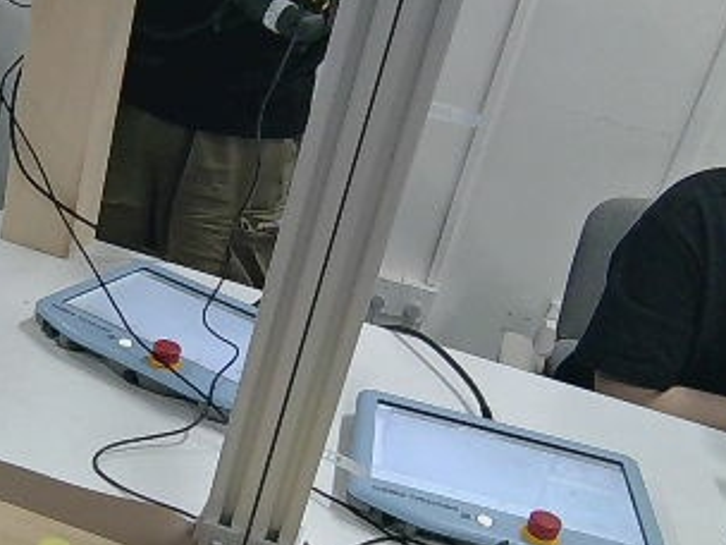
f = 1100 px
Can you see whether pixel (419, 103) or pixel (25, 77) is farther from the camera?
Pixel (25, 77).
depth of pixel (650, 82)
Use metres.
2.49 metres.
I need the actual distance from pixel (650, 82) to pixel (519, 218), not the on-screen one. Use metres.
0.40 metres.
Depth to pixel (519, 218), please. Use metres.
2.63 metres.
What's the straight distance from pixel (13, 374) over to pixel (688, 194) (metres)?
0.87 metres.
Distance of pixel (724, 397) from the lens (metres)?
1.46 metres.
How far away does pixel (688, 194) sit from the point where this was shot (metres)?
1.45 metres.
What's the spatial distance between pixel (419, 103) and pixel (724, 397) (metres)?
0.99 metres.
